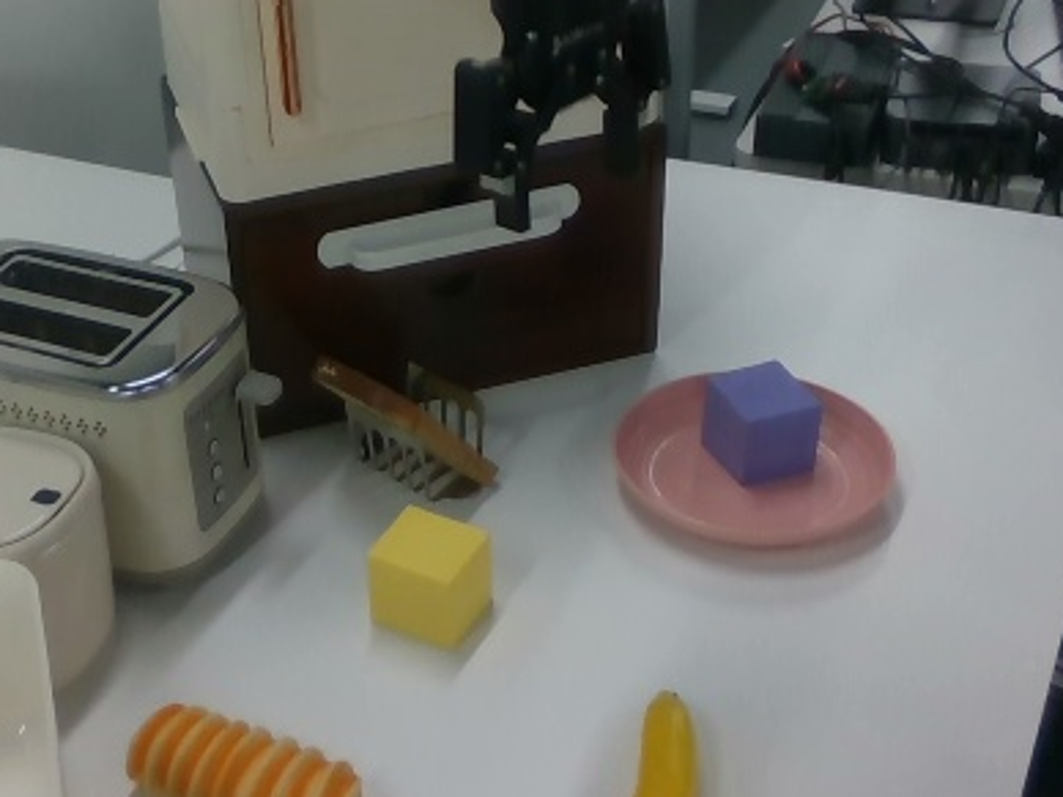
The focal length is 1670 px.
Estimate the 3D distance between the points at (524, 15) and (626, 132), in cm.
12.5
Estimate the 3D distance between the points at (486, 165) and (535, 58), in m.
0.062
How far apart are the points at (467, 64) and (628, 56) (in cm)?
13.3
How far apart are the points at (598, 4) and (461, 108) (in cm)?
8.9
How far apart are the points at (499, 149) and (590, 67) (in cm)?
7.7
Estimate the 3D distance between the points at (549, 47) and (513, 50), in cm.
1.9
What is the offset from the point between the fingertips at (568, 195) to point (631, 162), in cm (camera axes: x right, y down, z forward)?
3.9, -2.0, 1.1
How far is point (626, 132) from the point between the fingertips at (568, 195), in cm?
5.0
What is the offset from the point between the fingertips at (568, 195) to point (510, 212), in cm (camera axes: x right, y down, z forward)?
-3.8, 1.2, -3.9
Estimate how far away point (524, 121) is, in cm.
90.3
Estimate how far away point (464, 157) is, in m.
0.904
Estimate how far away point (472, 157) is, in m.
0.899
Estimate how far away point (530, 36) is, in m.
0.883
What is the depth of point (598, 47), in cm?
90.8
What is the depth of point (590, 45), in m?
0.912
